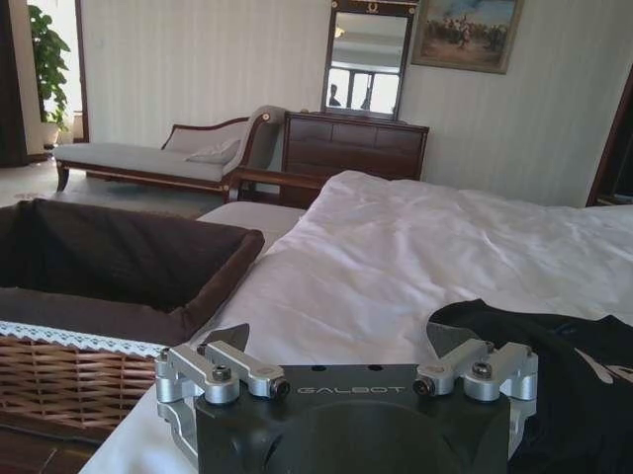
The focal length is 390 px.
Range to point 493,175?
Around 11.3 ft.

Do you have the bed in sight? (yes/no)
Yes.

